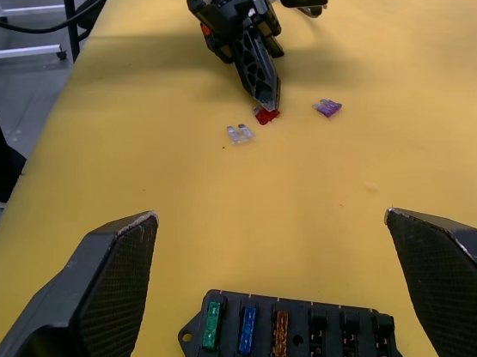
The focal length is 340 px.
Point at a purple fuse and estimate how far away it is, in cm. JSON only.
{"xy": [327, 107], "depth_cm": 28.6}
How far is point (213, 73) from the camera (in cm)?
30.7
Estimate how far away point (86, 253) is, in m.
0.069
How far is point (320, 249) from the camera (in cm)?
20.5
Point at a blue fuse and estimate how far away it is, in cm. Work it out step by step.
Location: (247, 332)
Endpoints: (244, 355), (250, 308)
Apparent span = √((250 - 244)² + (355 - 308)²) = 47 px
True span ≈ 2.1 cm
Depth = focal length · true span / apparent span = 340 · 2.1 / 47 = 15.2 cm
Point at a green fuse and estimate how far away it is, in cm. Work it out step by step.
Location: (209, 342)
Endpoints: (208, 348), (214, 302)
Apparent span = √((214 - 208)² + (348 - 302)²) = 46 px
True span ≈ 2.1 cm
Depth = focal length · true span / apparent span = 340 · 2.1 / 46 = 15.5 cm
